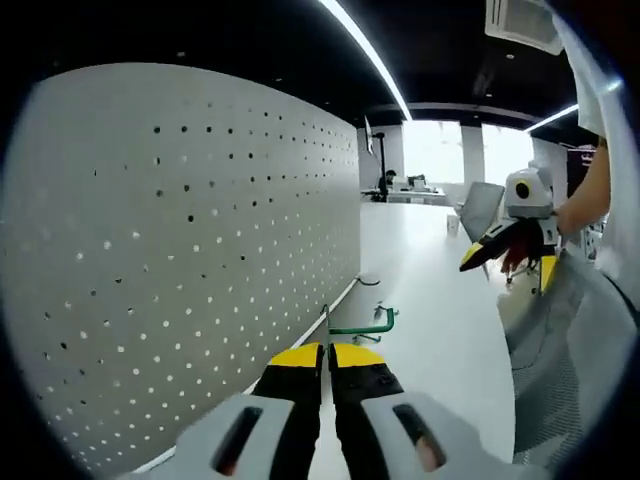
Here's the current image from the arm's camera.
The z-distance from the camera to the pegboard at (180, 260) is 14.8 cm.
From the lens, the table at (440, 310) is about 36.7 cm away.
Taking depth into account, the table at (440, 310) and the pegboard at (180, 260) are 43.6 cm apart.
